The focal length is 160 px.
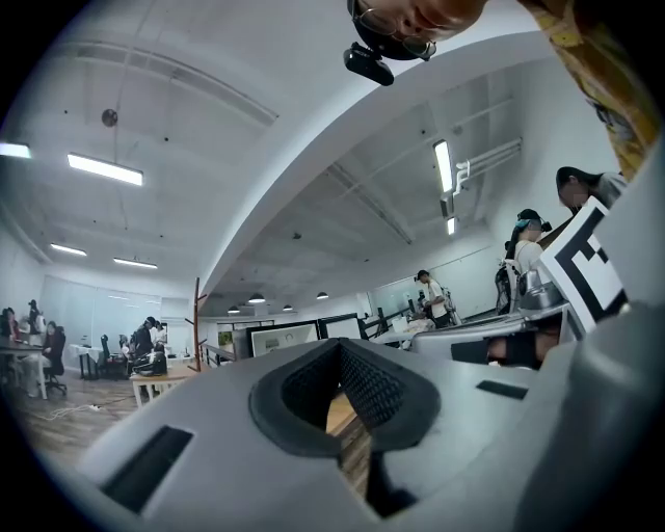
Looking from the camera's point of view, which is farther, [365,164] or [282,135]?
[365,164]

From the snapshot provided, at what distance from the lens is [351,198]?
298.7 cm

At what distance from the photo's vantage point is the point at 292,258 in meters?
4.688

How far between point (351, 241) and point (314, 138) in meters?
3.958

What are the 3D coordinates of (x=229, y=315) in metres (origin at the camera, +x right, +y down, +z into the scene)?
(-3.785, 1.847, 4.903)

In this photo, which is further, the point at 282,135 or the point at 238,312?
the point at 238,312

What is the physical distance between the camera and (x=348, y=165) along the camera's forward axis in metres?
2.214

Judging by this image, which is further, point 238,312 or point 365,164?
point 238,312

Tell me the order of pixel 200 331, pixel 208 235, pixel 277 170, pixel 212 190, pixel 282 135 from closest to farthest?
pixel 277 170, pixel 282 135, pixel 212 190, pixel 208 235, pixel 200 331

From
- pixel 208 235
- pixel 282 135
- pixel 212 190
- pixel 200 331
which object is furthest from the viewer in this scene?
pixel 200 331

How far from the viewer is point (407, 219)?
4.037 m

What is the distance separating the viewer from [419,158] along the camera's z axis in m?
2.228

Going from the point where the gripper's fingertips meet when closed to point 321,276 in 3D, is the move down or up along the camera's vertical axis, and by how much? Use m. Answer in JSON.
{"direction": "down", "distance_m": 0.435}

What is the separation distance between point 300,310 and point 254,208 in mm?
5359

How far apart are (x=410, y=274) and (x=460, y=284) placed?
170.8 centimetres

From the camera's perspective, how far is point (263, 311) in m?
5.624

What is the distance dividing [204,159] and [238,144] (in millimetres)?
583

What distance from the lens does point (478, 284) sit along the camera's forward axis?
13.081ft

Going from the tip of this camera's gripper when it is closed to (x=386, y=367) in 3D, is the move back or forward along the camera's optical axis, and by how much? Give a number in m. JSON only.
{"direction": "back", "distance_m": 0.043}

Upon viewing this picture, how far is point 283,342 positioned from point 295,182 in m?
1.046

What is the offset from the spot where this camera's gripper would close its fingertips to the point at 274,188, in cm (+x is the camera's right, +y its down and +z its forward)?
(-42.0, -58.1, 88.3)

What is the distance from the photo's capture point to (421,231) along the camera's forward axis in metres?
4.761

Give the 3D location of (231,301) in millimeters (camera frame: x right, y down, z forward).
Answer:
(-3802, 1392, 5119)

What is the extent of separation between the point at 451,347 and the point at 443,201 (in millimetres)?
3359

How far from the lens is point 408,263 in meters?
5.163

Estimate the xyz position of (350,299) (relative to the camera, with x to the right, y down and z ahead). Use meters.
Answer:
(0.574, 1.235, 5.347)

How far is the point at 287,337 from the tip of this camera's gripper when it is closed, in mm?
957
